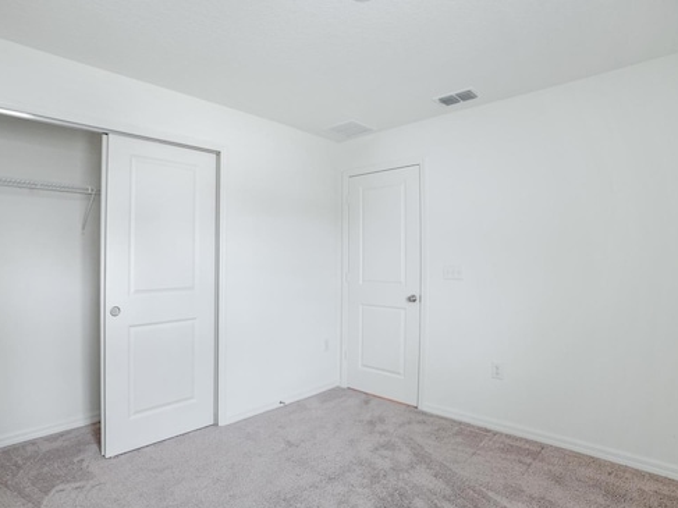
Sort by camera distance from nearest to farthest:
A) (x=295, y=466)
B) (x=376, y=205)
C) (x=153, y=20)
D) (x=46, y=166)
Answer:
(x=153, y=20)
(x=295, y=466)
(x=46, y=166)
(x=376, y=205)

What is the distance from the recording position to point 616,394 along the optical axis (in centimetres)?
264

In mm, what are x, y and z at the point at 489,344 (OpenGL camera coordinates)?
(1124, -685, -3157)

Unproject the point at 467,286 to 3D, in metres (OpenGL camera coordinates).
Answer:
(0.99, -0.25, -3.28)

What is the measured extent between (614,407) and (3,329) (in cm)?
404

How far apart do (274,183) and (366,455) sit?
2239mm

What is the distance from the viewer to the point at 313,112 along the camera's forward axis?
10.9 feet

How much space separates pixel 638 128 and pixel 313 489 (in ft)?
9.34

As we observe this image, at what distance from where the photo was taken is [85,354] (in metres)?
3.08

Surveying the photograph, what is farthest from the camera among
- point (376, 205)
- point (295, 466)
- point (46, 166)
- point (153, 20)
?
point (376, 205)

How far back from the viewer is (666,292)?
2.50 metres

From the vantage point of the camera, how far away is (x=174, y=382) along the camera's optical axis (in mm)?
2879

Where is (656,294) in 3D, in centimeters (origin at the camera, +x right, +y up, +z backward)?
(186, -24, -253)

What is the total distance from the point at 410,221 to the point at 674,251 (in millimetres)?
1767

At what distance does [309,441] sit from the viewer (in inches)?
111

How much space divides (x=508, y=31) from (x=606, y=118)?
100 cm

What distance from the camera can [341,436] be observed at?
2913 mm

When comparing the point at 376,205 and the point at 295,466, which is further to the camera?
the point at 376,205

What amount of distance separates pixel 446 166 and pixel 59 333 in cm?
325

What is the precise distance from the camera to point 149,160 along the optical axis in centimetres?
277

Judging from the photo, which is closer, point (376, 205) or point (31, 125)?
point (31, 125)

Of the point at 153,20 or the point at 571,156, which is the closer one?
the point at 153,20

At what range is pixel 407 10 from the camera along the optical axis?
200cm
